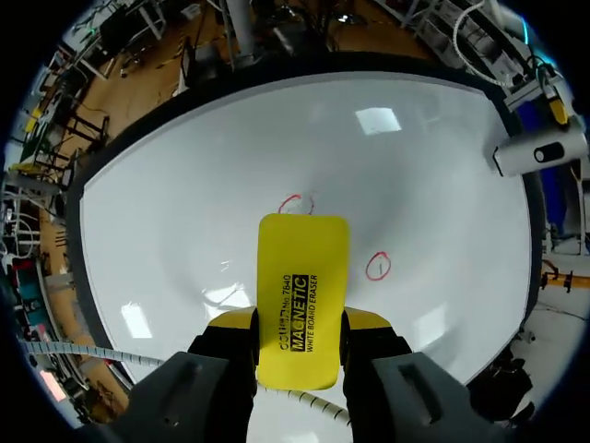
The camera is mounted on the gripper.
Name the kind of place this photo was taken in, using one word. Workshop
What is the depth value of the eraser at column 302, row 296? It's 9.1 centimeters away.
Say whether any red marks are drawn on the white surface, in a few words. Yes, there are.
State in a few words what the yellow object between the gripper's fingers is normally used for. Wiping whiteboards clean
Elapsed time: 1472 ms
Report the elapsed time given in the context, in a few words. 1472 ms
